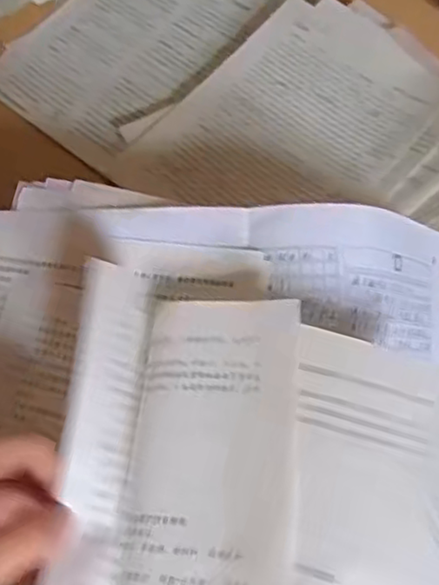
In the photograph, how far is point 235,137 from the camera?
0.601 m

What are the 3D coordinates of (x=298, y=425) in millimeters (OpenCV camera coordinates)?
(38, 64, 332)

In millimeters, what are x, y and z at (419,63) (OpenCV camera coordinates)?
(190, -218, 628)

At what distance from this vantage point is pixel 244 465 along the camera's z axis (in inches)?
13.11

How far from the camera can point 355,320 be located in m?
0.394

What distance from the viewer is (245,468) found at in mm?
332

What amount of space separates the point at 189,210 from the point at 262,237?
49 millimetres

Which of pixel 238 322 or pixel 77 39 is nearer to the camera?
pixel 238 322

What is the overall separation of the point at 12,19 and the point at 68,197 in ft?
1.219

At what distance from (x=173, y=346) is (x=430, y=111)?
0.389 m

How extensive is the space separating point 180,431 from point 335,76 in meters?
0.411

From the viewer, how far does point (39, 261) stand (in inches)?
16.00

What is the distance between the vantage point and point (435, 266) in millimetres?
475

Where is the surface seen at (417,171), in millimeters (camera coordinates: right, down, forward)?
(168, -103, 567)

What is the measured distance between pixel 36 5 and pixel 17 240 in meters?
0.397

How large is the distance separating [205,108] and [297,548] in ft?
1.380

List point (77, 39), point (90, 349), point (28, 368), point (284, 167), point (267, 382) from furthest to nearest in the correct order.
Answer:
point (77, 39) > point (284, 167) > point (28, 368) > point (267, 382) > point (90, 349)

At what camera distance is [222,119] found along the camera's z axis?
1.996 feet

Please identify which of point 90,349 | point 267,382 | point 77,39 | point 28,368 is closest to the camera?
point 90,349

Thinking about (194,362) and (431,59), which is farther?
(431,59)

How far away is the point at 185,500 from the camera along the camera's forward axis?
13.07 inches

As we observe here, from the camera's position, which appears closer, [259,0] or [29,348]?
[29,348]

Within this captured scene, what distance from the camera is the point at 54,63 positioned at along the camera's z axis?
678 mm
